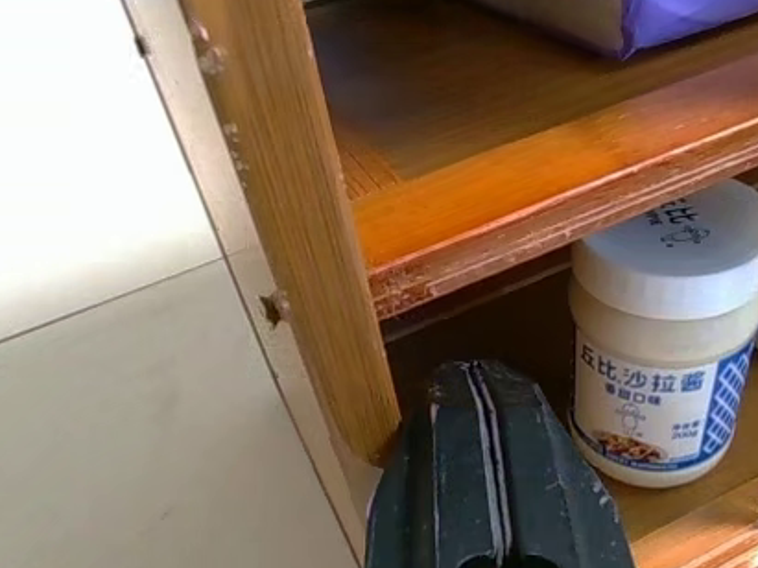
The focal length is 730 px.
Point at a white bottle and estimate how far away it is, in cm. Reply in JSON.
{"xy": [668, 284], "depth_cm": 17.2}
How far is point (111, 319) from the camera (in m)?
0.38
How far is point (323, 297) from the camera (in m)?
0.09
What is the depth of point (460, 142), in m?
0.13
